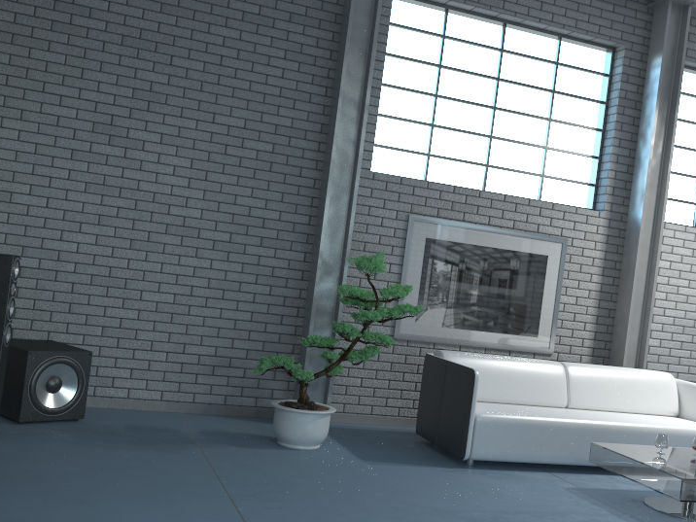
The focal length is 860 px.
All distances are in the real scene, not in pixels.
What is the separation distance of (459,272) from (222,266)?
1949mm

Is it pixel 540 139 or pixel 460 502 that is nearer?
pixel 460 502

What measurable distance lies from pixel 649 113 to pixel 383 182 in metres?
2.46

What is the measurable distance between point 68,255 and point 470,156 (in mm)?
3337

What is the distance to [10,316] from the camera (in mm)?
5069

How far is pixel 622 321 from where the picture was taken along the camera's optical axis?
7.35m

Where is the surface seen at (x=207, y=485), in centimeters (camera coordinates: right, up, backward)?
(-73, -117, -452)

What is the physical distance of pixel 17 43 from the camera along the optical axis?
6.06 metres

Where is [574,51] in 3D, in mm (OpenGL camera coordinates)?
(2019, 1868, -7604)

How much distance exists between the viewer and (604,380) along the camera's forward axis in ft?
21.9

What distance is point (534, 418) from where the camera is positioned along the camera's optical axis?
581 centimetres

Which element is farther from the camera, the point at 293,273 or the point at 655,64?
the point at 655,64

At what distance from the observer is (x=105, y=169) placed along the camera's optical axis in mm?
6254

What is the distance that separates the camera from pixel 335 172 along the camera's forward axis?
21.5 ft

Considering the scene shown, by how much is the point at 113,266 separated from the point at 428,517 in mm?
3100

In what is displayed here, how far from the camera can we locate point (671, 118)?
7.40 m

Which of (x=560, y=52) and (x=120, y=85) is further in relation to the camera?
(x=560, y=52)

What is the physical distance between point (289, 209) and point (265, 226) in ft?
0.73

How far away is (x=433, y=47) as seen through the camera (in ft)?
23.6

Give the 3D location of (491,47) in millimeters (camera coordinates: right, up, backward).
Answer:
(1226, 1826, -7337)

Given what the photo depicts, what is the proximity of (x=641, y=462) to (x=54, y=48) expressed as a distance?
187 inches

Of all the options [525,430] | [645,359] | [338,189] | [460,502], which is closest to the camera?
[460,502]

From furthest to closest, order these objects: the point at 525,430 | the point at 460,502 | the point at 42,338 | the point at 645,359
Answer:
the point at 645,359 > the point at 42,338 > the point at 525,430 > the point at 460,502
